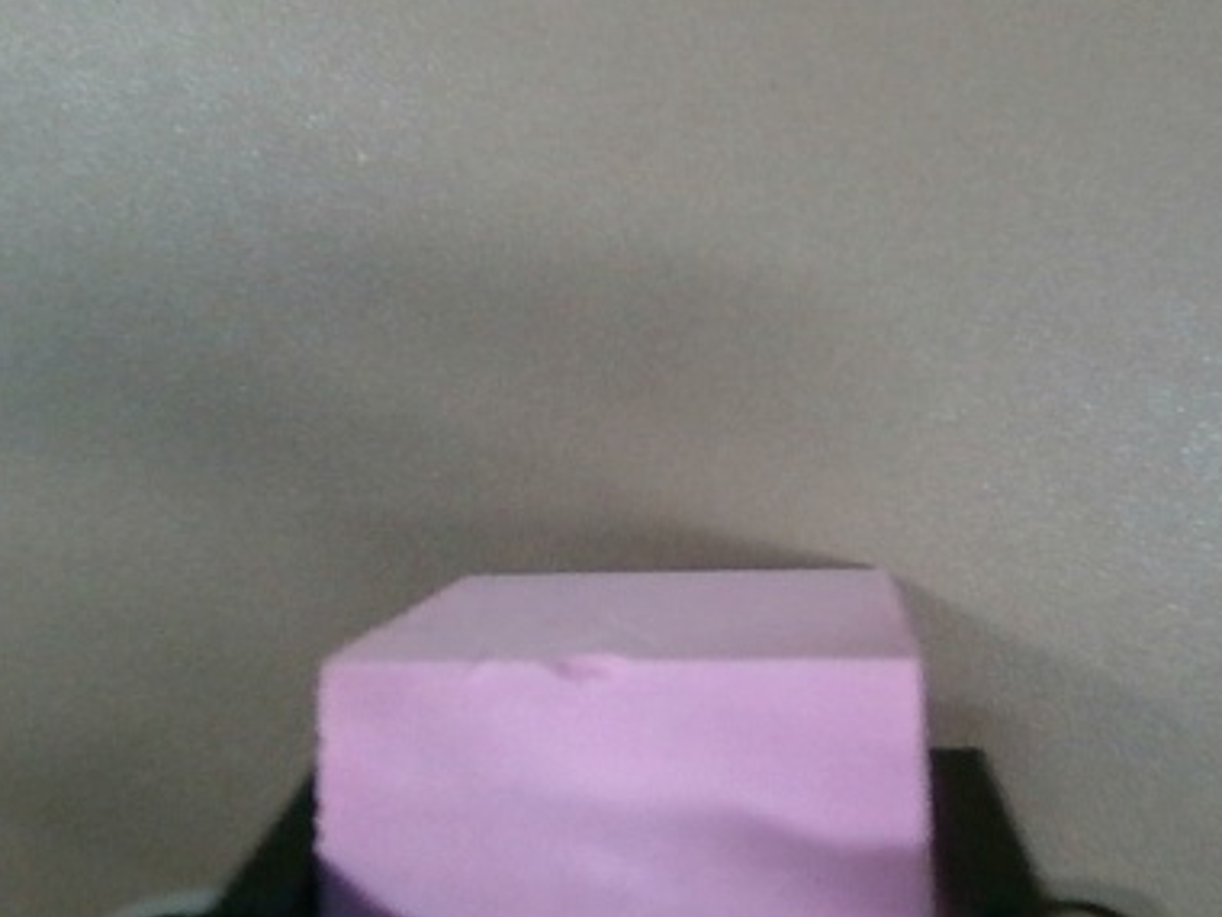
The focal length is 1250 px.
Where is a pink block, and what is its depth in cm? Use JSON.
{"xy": [625, 818], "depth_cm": 12.2}
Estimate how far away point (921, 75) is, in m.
0.182
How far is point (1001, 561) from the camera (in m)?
0.178
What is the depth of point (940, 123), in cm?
18.1
